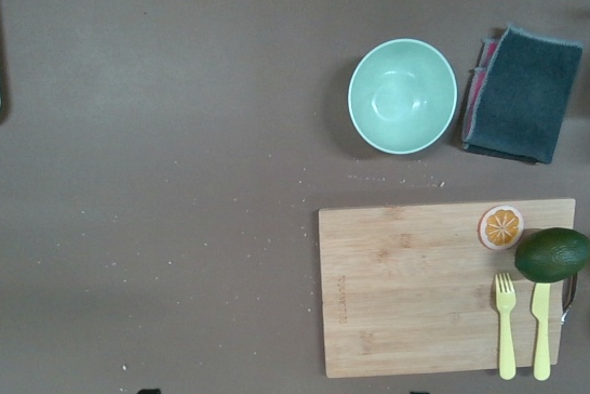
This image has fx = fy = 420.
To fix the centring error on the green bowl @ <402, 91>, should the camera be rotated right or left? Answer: right
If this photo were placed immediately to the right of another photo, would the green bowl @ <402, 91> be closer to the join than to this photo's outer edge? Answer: no
